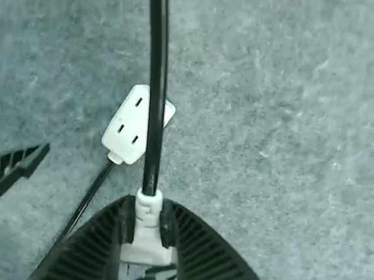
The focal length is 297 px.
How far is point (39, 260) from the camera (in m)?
0.235
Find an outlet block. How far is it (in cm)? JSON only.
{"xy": [131, 125], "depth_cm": 19.4}
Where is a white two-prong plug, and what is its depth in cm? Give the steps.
Pixel: (143, 234)
Opposite edges: (145, 264), (151, 196)
Apparent size = sqrt((151 - 145)^2 + (264 - 196)^2) = 68 px
True size ≈ 3.1 cm
Distance = focal length * true size / apparent size = 297 * 3.1 / 68 = 13.5 cm
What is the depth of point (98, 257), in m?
0.092
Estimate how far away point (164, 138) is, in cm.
21.1
